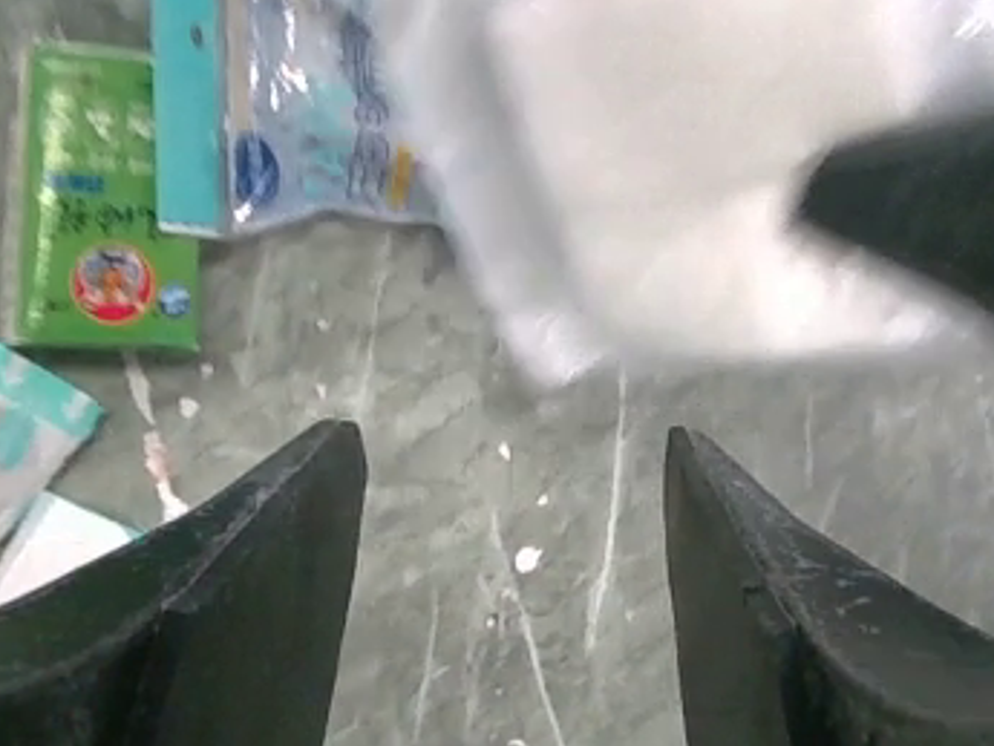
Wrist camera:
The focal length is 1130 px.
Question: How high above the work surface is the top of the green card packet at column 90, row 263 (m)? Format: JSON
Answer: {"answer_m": 0.023}

